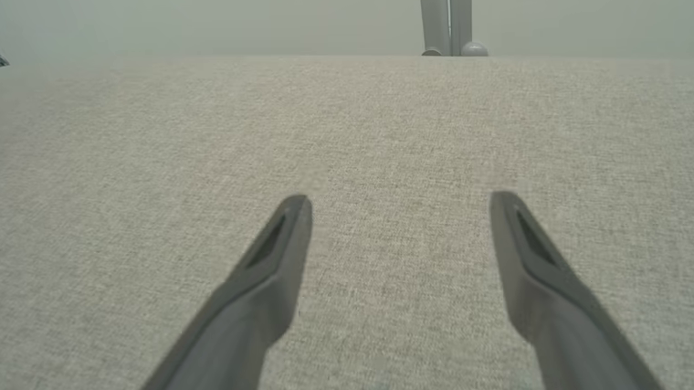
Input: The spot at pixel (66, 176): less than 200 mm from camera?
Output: No.
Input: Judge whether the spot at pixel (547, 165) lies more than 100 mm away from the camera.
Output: Yes.
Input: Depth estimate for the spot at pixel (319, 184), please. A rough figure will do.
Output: 233 mm.
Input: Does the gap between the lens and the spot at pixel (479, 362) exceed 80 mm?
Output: Yes.
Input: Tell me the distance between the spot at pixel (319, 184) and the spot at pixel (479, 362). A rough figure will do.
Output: 118 mm.
